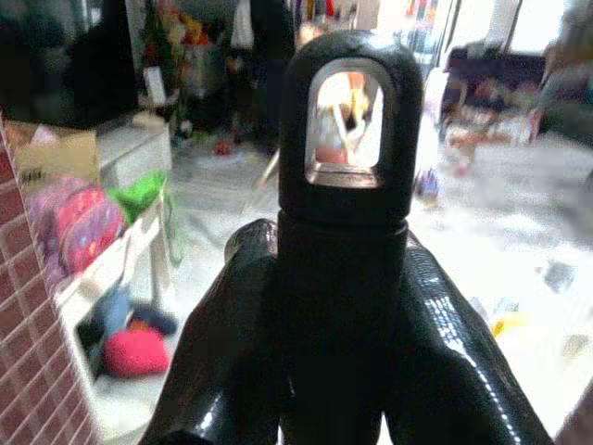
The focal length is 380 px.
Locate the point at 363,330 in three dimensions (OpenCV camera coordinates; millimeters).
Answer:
(11, 18, 61)

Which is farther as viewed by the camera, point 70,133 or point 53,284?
point 70,133

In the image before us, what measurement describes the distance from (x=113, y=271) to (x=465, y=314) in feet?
3.029

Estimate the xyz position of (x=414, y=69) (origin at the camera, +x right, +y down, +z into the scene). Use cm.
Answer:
(1.9, -2.4, 6.1)

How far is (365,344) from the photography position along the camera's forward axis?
0.062 metres

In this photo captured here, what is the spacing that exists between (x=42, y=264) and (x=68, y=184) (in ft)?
0.937

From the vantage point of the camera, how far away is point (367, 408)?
6.7 centimetres

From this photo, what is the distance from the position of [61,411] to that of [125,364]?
1.063 ft

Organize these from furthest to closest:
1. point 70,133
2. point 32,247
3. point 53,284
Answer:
point 70,133 > point 53,284 > point 32,247

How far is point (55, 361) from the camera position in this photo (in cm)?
63.0

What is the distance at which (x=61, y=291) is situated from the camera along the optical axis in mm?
717

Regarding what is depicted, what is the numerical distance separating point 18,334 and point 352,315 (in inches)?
25.67

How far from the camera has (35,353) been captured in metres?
0.582

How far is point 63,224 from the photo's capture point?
73.3 centimetres

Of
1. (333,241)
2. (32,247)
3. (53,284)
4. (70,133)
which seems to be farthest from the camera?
(70,133)

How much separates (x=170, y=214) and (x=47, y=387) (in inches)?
21.24

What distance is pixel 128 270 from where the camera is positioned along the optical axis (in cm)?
91.4

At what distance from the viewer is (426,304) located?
0.061 m

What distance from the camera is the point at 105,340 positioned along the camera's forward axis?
103.0cm

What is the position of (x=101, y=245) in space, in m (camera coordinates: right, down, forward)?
(-0.425, 0.060, 0.817)

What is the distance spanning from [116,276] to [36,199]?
0.244 meters

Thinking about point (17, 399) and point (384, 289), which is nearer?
point (384, 289)

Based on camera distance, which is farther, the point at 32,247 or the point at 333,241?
the point at 32,247
